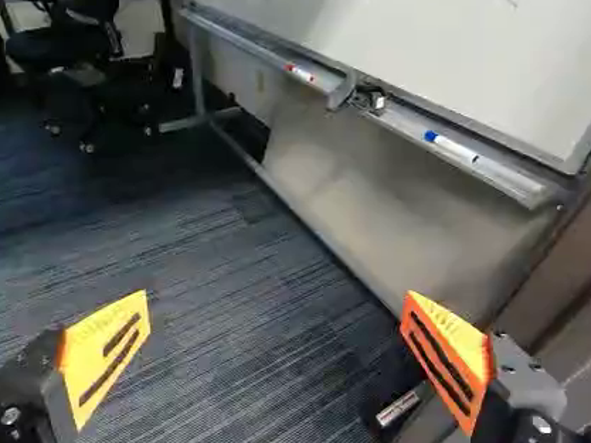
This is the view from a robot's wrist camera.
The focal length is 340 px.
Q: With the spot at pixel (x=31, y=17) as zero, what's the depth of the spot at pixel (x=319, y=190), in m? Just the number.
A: -0.9
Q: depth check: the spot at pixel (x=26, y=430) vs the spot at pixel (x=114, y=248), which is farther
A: spot at pixel (x=114, y=248)
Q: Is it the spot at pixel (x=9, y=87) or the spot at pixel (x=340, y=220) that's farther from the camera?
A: spot at pixel (x=9, y=87)
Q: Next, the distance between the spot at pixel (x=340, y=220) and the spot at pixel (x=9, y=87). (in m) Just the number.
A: 2.8
